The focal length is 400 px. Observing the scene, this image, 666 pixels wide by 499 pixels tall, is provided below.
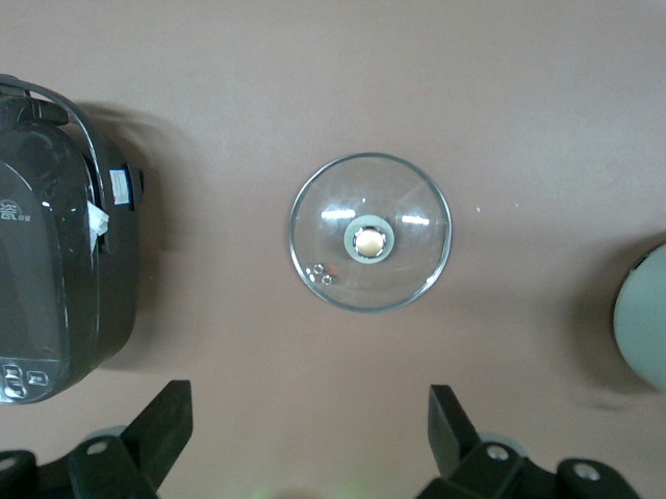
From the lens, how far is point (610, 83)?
0.552 m

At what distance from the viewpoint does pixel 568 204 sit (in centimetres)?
58.5

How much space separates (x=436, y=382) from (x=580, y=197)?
1.158ft

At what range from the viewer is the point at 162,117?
0.584 m

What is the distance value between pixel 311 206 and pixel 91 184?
28.3 centimetres

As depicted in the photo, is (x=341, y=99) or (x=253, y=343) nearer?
(x=341, y=99)

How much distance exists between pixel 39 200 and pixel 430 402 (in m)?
0.457

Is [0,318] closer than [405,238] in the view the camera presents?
Yes

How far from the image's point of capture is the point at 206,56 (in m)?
0.567

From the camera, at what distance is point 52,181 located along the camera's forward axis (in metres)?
0.439

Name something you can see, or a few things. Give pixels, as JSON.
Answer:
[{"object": "glass lid", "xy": [369, 232]}]

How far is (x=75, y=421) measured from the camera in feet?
2.254

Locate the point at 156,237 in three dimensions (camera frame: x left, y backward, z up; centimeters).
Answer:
(27.7, -61.9, 2.5)

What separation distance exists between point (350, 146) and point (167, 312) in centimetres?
38.7

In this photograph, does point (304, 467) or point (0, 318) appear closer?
point (0, 318)

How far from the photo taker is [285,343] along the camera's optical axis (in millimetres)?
644

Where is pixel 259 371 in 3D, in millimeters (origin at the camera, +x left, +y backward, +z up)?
(125, -655, -192)

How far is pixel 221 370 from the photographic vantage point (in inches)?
25.89
